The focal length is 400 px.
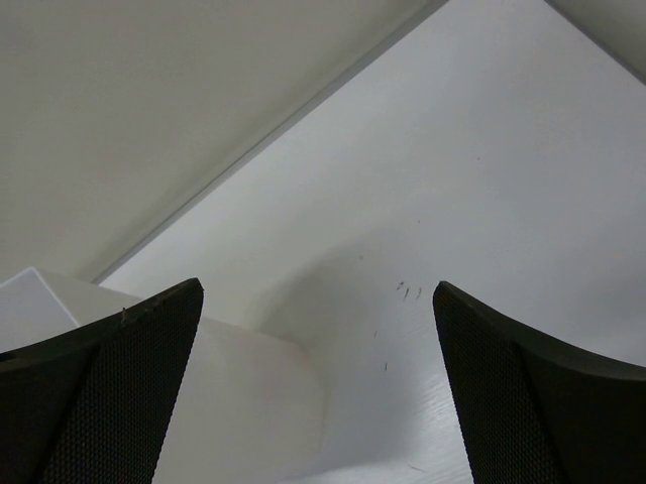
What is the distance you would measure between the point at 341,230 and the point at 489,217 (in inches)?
6.71

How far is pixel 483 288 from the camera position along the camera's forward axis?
38.9 centimetres

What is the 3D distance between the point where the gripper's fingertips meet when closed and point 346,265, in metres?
0.321

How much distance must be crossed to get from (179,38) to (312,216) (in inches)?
9.93

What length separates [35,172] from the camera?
49.4 cm

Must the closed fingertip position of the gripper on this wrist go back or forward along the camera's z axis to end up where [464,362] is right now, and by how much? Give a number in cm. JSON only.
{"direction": "back", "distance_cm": 3.6}

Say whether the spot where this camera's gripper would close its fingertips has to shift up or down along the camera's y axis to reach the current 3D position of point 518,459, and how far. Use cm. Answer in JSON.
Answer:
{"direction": "down", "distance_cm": 2.6}

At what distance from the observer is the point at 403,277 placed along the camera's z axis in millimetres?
432

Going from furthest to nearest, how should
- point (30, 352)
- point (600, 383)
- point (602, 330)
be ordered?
point (602, 330)
point (30, 352)
point (600, 383)

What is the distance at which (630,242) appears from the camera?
0.341 metres

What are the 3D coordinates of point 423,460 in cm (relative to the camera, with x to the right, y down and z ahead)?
(8.7, 21.1, 37.5)

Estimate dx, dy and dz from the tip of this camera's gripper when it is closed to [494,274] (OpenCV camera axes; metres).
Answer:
(0.165, 0.016, 0.239)

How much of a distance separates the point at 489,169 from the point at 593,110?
109 millimetres

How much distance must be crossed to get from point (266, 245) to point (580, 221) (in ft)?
1.193

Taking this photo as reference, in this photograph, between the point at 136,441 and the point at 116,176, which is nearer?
the point at 136,441

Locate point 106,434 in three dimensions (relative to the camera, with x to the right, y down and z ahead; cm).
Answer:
(-5.2, 4.5, 9.0)

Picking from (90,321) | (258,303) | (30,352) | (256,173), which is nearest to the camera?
(30,352)

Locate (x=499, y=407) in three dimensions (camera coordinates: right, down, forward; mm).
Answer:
(38, 39, 90)

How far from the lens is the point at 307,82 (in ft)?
1.810

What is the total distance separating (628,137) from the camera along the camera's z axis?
362mm

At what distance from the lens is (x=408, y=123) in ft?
1.573

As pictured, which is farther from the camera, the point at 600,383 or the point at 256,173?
the point at 256,173

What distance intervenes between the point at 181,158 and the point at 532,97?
0.459m

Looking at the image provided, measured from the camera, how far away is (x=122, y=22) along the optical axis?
397mm

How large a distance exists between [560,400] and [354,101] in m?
0.510

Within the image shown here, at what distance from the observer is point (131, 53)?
424 millimetres

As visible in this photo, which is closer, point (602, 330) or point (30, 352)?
point (30, 352)
